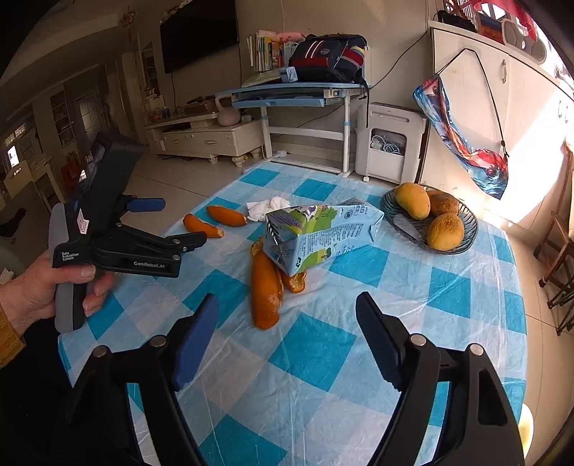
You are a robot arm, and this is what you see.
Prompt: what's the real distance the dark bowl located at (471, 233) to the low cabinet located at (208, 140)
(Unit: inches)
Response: 67.2 in

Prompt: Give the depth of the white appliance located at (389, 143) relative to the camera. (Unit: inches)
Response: 39.1 in

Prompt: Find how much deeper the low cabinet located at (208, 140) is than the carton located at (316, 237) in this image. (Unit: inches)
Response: 50.9 in

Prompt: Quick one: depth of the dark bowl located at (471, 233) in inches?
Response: 8.4 in

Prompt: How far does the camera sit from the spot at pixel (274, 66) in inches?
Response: 43.3 in

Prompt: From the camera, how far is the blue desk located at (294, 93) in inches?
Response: 36.0 in

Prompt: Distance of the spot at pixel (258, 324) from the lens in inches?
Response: 7.1 in

